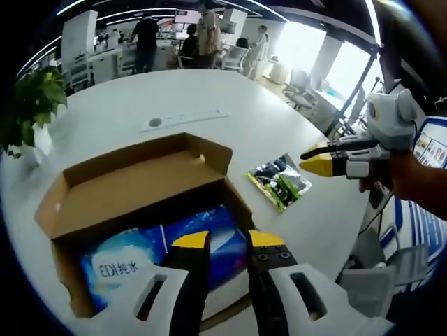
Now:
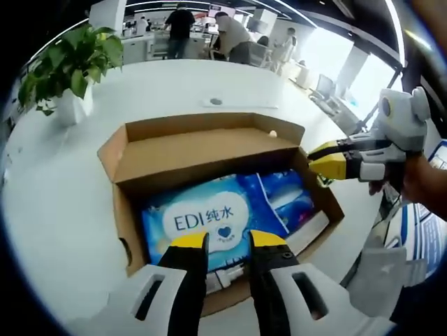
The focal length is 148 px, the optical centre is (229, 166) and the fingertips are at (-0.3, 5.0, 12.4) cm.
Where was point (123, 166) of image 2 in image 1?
[60, 220]
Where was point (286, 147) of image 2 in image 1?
[211, 180]
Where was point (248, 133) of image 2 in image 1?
[177, 161]
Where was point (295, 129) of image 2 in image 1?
[221, 152]
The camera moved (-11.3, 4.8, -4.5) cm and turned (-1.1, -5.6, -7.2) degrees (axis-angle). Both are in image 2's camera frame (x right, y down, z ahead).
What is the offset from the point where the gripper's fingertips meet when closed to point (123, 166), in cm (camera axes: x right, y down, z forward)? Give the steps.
In image 1: (60, 220)
Lens distortion: too large to triangulate
Depth ~ 15.5 cm
Right of the camera ~ -13.7 cm
Down from the camera ~ -0.1 cm
From the fingertips = (right, down, depth) - fingertips = (-13.7, -0.1, 15.5) - (-0.3, 5.0, 12.4) = (-13.4, -5.1, 3.1) cm
Between the fingers? no
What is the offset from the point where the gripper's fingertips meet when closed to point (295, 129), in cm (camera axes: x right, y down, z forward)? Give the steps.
In image 1: (221, 152)
Lens distortion: too large to triangulate
Depth ~ 25.8 cm
Right of the camera ~ 12.9 cm
Down from the camera ~ -7.3 cm
From the fingertips = (right, down, depth) - fingertips = (12.9, -7.3, 25.8) - (-0.3, 5.0, 12.4) = (13.2, -12.3, 13.4) cm
Between the fingers? no
